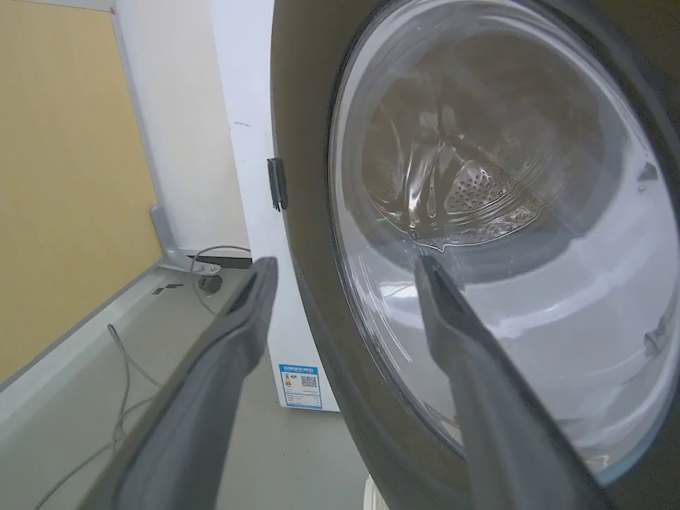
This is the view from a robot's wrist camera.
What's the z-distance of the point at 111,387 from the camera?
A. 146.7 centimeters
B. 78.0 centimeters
B
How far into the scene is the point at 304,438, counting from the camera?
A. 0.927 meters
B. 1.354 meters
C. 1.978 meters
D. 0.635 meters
D
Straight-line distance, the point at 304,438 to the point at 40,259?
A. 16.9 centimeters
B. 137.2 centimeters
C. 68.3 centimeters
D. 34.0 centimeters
C
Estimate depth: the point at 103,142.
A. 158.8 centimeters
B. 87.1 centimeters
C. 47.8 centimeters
B
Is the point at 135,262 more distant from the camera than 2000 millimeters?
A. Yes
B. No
B
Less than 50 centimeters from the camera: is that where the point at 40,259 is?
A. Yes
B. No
B
